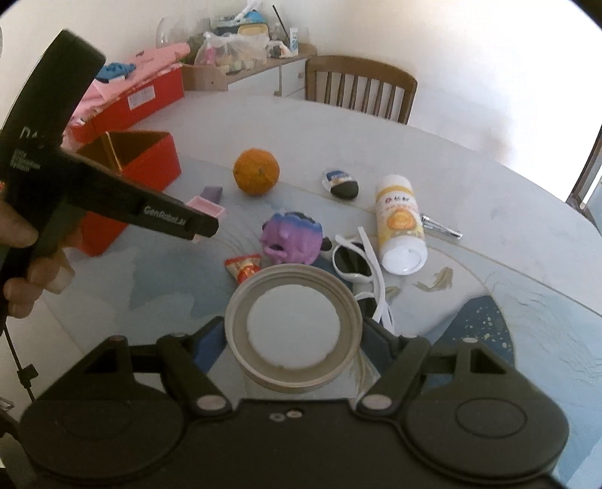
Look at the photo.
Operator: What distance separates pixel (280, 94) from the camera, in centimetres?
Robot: 87.9 centimetres
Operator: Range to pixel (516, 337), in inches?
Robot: 8.0 inches
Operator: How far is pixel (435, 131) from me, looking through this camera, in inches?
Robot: 38.8 inches
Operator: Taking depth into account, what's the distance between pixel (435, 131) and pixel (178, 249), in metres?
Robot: 1.132 metres
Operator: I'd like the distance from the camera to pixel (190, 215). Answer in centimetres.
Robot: 15.4 centimetres
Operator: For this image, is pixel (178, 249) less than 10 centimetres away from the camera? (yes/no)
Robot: No
